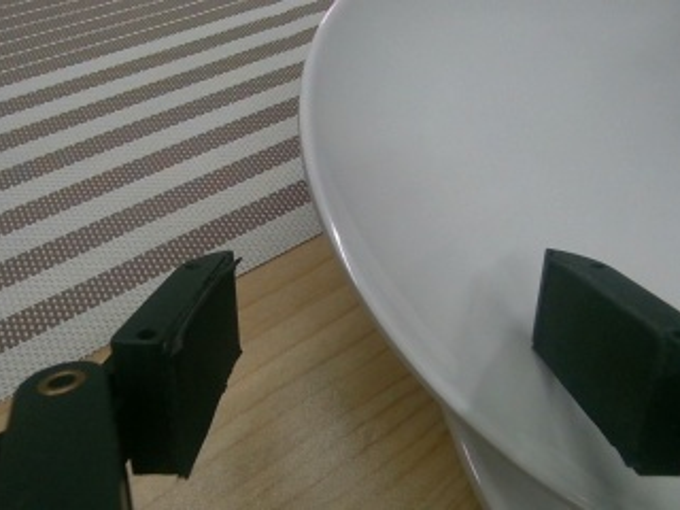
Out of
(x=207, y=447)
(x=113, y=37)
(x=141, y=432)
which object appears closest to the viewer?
(x=141, y=432)

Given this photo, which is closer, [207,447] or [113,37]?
[207,447]

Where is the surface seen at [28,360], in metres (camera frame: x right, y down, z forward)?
(-0.090, 0.030, 0.132)

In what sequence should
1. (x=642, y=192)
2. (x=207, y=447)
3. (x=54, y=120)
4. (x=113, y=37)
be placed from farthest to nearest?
(x=113, y=37)
(x=54, y=120)
(x=642, y=192)
(x=207, y=447)

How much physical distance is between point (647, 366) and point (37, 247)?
172 millimetres

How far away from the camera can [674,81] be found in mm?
172

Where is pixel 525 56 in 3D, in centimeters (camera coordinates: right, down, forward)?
(6.7, -7.1, 16.4)

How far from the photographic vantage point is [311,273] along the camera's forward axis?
151mm

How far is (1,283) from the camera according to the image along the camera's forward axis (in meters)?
0.146

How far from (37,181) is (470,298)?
16.1 centimetres

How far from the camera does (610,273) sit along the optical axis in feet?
0.272

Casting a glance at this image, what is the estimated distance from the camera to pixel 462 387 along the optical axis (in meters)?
0.081

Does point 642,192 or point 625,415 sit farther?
point 642,192

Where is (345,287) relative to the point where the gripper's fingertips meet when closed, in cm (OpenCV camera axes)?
(-0.8, 0.3, 3.4)

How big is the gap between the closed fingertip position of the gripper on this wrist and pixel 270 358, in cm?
4.2

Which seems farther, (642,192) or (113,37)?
(113,37)

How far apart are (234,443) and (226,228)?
0.072 m

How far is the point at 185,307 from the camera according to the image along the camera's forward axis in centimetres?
7.3

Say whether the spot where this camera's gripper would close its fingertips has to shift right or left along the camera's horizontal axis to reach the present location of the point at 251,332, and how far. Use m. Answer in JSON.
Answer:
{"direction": "left", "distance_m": 0.036}

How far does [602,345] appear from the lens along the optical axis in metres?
0.076

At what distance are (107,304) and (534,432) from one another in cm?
12.4

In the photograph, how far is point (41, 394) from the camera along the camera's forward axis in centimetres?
5.9

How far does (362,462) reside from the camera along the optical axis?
118 millimetres

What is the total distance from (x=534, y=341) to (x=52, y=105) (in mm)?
212

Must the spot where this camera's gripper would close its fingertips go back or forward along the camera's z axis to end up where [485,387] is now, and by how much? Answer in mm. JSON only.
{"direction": "back", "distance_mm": 23}

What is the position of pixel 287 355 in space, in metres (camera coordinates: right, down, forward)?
(-0.015, 0.029, 0.134)

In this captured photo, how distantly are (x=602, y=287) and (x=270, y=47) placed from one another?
0.654ft
